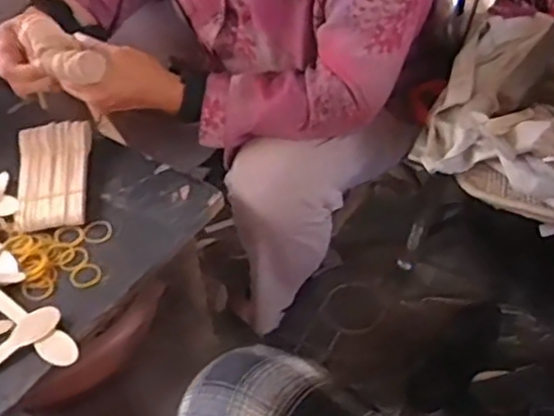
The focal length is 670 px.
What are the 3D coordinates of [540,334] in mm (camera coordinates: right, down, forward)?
(455, 218, 1099)

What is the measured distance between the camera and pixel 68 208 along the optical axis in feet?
2.56

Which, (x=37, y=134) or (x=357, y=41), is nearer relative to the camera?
(x=357, y=41)

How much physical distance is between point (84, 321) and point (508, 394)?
67.5 centimetres

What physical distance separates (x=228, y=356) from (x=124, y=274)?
0.23 metres

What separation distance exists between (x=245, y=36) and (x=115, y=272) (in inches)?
14.34

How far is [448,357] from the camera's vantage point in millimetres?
1075

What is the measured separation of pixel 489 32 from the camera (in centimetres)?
88.1

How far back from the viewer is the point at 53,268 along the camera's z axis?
2.418ft

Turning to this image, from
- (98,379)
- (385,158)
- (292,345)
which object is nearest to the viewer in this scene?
(385,158)

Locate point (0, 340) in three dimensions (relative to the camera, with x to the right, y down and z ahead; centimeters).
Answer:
(-26.2, 12.9, 67.8)

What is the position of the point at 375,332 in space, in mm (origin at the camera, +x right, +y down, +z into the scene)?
(171, 214, 1126)

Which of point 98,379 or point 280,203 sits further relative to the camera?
point 98,379

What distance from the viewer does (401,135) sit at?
94.3cm

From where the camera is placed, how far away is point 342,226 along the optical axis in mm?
1296

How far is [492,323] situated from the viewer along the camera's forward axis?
1.10m

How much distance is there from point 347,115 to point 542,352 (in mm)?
584

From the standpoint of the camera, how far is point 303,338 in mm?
1216

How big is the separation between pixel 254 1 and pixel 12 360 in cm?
49.6

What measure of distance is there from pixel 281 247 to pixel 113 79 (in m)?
0.28

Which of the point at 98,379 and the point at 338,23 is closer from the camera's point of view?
the point at 338,23

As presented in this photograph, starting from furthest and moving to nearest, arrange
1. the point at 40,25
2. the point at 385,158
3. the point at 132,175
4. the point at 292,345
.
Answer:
the point at 292,345 → the point at 385,158 → the point at 132,175 → the point at 40,25

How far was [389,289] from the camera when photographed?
1224 mm
